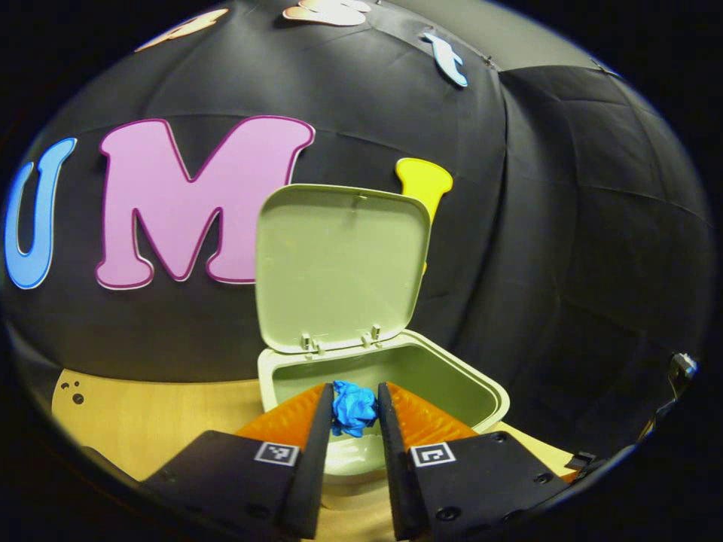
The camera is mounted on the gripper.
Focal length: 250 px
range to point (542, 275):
52 centimeters
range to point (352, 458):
28 centimeters
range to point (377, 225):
24 centimeters
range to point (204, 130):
25 centimeters
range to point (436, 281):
57 centimeters
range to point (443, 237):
54 centimeters
